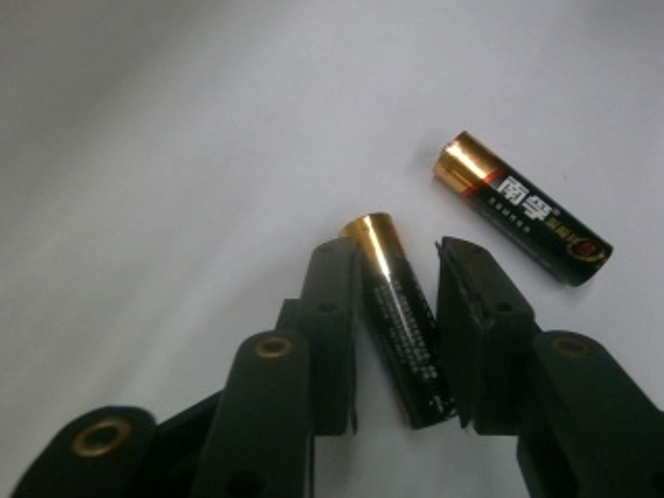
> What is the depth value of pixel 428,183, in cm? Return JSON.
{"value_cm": 12.9}
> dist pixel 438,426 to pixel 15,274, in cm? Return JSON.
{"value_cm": 10.8}
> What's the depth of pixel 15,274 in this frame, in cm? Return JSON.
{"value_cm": 11.2}
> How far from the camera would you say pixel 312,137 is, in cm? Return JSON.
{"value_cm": 13.2}
